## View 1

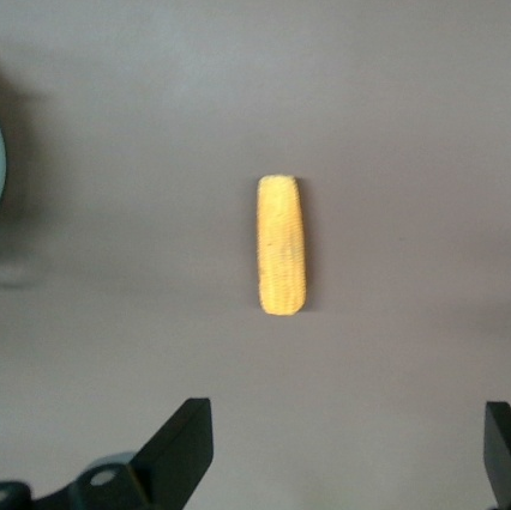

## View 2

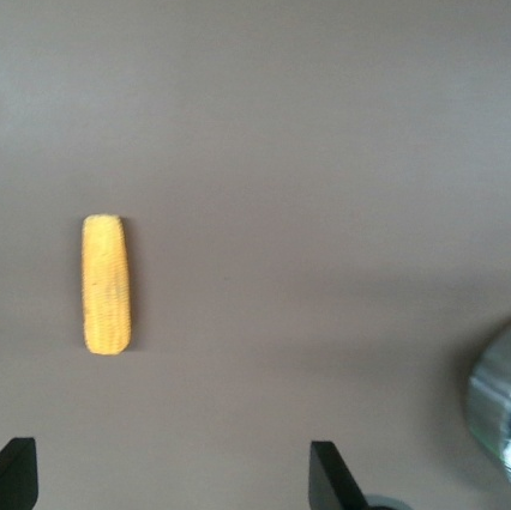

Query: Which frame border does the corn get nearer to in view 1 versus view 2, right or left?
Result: right
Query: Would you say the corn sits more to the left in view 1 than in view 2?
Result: no
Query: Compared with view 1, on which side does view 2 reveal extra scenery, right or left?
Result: right
